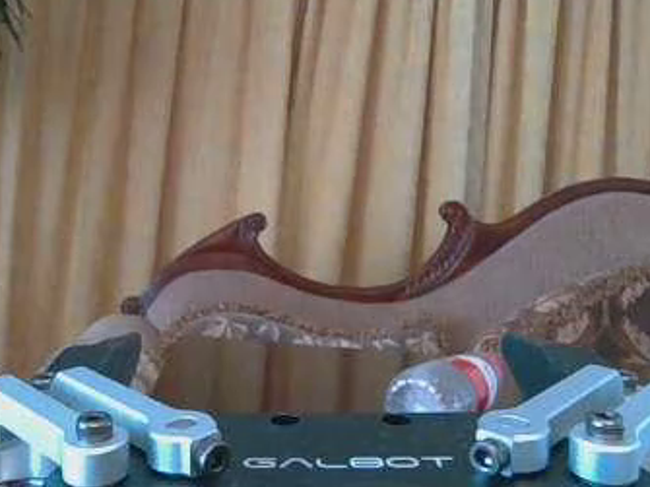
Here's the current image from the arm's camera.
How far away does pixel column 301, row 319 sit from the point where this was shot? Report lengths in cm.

Pixel column 301, row 319 sits about 203.3 cm away.

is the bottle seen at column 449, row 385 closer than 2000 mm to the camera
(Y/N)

Y

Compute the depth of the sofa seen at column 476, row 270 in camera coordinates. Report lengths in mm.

2202 mm from the camera.

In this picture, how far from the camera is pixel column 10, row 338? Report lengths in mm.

It's 2569 mm away.

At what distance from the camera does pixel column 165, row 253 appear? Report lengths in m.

Somewhere near 2.641 m.

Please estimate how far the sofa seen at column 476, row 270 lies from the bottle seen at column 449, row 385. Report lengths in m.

Estimated: 1.581 m.

